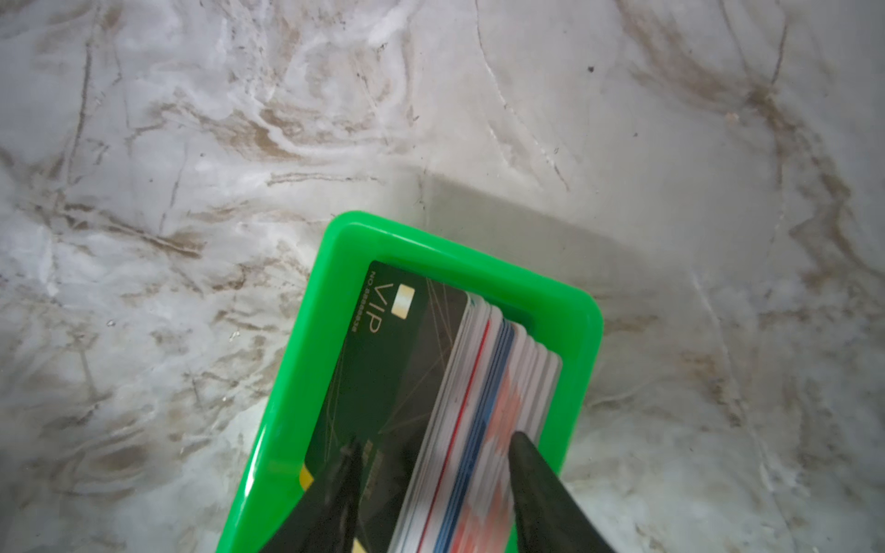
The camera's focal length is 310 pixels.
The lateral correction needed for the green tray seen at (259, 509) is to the left.
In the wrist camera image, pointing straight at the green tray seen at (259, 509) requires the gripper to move down.
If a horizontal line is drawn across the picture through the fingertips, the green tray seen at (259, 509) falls below it.
